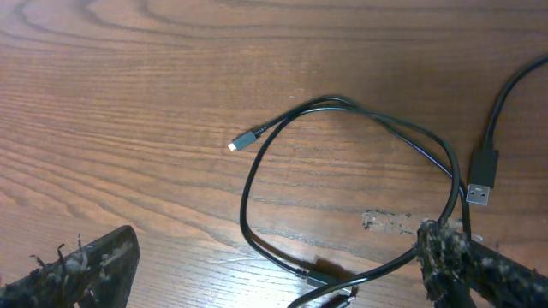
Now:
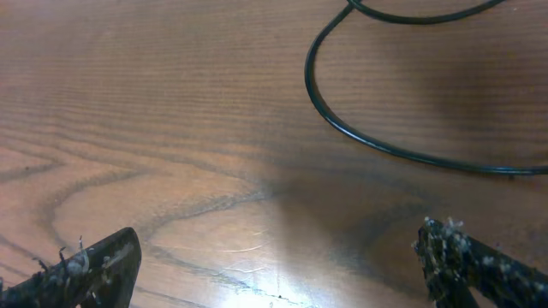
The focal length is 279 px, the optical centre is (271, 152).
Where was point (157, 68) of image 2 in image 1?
out of view
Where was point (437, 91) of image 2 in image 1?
out of view
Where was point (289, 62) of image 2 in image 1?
out of view
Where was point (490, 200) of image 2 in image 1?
out of view
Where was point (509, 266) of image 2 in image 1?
on the gripper
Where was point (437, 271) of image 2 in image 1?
on the gripper
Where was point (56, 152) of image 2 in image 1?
out of view
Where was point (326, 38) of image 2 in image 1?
out of view
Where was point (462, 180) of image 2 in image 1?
out of view
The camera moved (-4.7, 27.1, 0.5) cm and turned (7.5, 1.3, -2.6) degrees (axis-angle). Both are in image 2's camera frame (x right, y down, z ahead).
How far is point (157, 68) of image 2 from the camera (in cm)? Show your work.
Same point in image 1: out of view, so can't triangulate
Estimated depth ≈ 22.9 cm
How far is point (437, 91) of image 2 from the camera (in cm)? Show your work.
Same point in image 1: out of view, so can't triangulate
Estimated depth ≈ 16.7 cm
